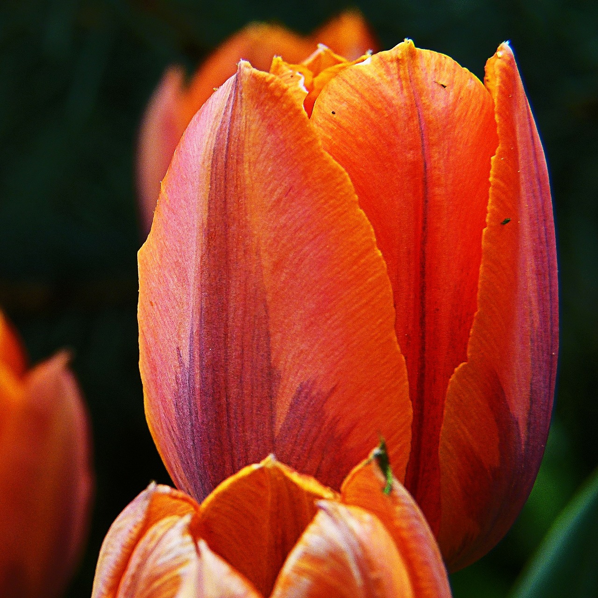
- Depth of point (201, 171) from the viewer in m?
- approx. 0.157m
- How far away from the viewer does the green leaf fragment sit in m?
- approx. 0.139m
- If you stretched a string from the tulip petal seen at (503, 341) straight to the green leaf fragment seen at (384, 465), how long would it be in m?
- approx. 0.027m
- Tell me how far it is between point (306, 184) and point (478, 406). Measure in m.
- approx. 0.034m
- If I'm looking through this camera, how far away is point (306, 184) in m?
- approx. 0.152m
- What is the distance between the camera and the tulip petal seen at (503, 341) in m?
- approx. 0.158m
- So is point (409, 392) further from the camera than 0.1m, would you say? Yes or no?
- yes
- Tell me the distance between the camera and point (478, 406). Measure in m.
- approx. 0.157m
